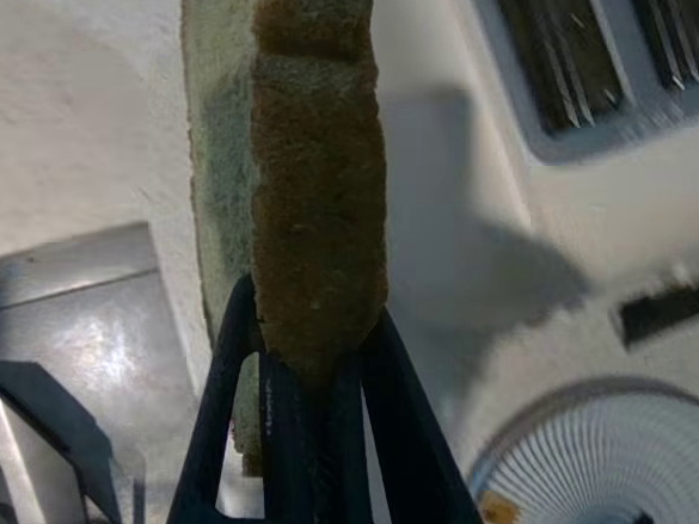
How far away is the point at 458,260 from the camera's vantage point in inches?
11.14

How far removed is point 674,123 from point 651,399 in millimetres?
200

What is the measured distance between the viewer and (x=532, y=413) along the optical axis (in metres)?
0.416

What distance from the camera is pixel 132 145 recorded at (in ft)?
1.237

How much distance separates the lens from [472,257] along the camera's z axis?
0.272 meters

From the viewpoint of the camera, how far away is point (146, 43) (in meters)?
0.381

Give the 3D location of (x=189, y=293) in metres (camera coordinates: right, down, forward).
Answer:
(-0.081, 0.015, 0.381)

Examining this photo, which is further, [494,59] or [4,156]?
[4,156]

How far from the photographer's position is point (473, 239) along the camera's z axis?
0.870 feet

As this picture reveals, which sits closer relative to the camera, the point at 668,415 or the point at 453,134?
the point at 453,134

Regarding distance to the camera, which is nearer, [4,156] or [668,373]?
[4,156]

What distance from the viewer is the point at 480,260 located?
0.879 ft

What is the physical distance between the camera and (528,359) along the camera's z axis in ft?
1.371

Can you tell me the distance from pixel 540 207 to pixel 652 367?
229 mm

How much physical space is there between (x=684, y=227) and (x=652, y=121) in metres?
0.033

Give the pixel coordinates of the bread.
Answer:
(284, 125)

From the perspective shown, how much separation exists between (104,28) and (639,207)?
26.4cm

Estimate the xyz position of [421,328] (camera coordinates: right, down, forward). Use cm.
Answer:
(3.5, 3.5, 40.5)
